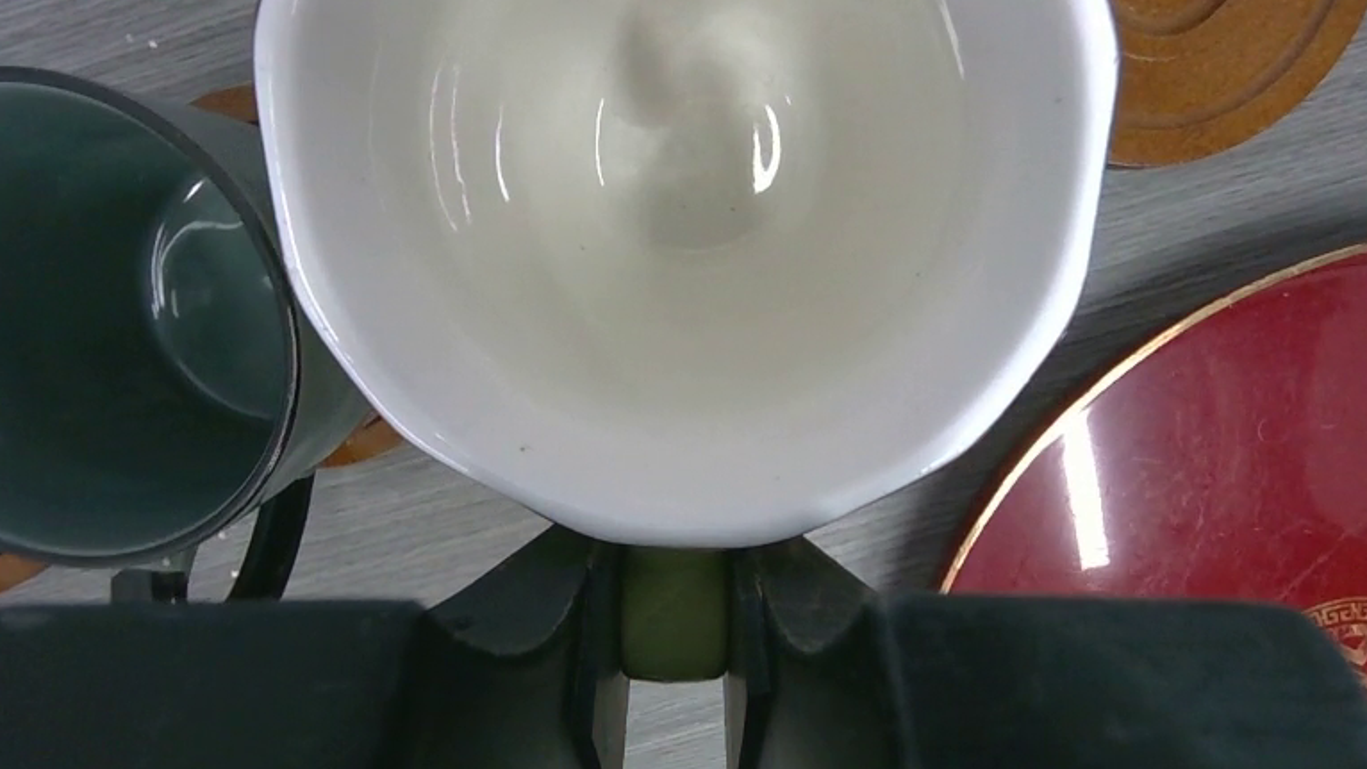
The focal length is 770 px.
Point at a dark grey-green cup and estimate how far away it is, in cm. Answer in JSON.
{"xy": [91, 313], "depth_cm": 19.3}
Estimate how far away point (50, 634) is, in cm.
3.3
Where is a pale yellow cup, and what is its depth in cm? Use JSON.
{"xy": [689, 223], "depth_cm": 11.4}
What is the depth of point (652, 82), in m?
0.11
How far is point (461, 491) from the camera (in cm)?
24.3
